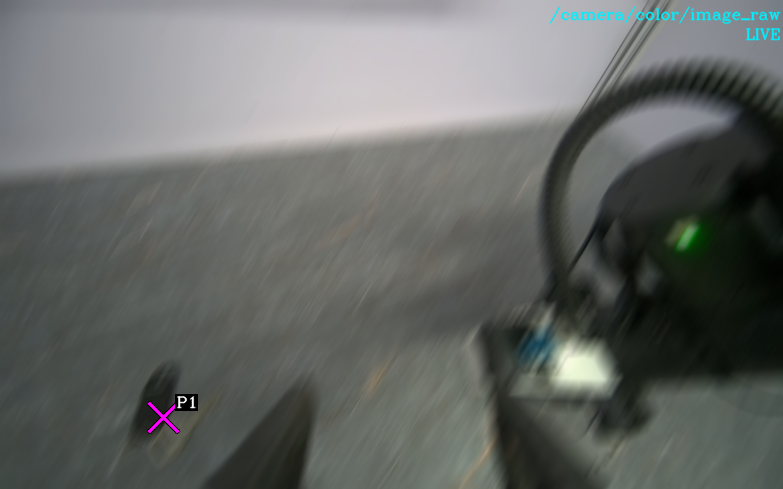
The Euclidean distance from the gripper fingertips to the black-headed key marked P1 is 24.1cm.
